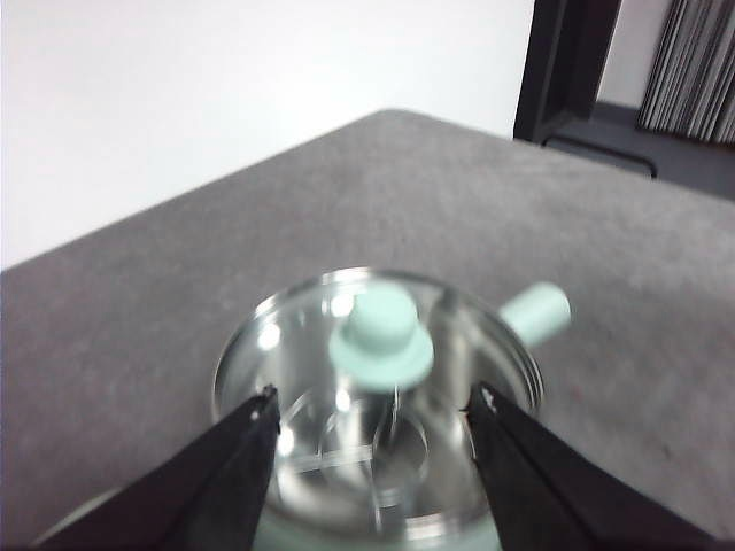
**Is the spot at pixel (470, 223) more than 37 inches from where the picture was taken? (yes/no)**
No.

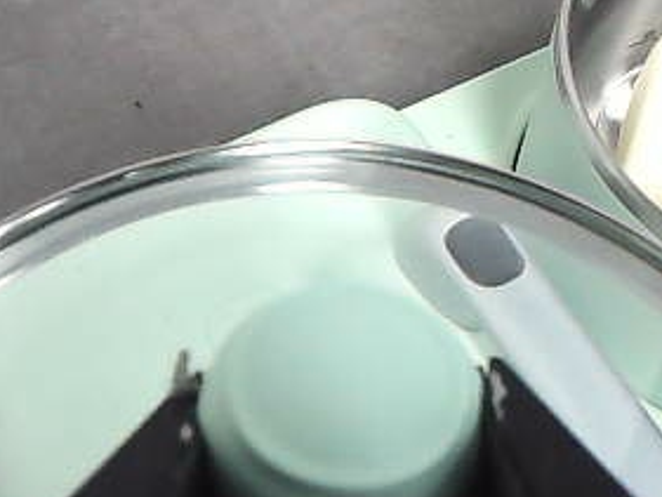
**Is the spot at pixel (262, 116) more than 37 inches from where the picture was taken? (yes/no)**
No.

